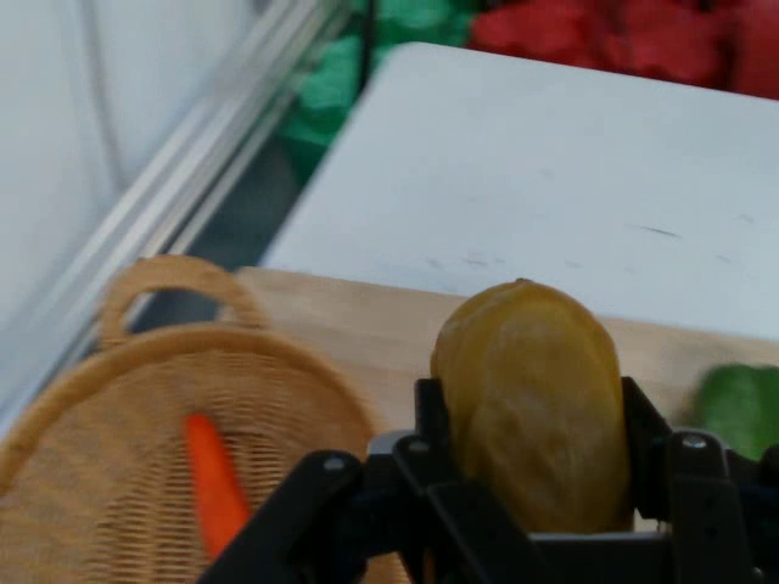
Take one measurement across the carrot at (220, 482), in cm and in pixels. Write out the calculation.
True size ~ 2.8 cm
Opposite edges: (193, 487), (237, 480)
Size in the image = sqrt((237 - 193)**2 + (487 - 480)**2) = 45 px
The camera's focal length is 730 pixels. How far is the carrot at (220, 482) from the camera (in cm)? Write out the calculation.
Depth = focal length * true size / size in the image = 730 * 2.8 / 45 = 45.4 cm
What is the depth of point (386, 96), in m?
0.71
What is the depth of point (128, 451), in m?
0.50
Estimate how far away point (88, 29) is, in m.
0.55
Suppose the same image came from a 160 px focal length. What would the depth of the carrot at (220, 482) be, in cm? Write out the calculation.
Depth = focal length * true size / size in the image = 160 * 2.8 / 45 = 10.0 cm
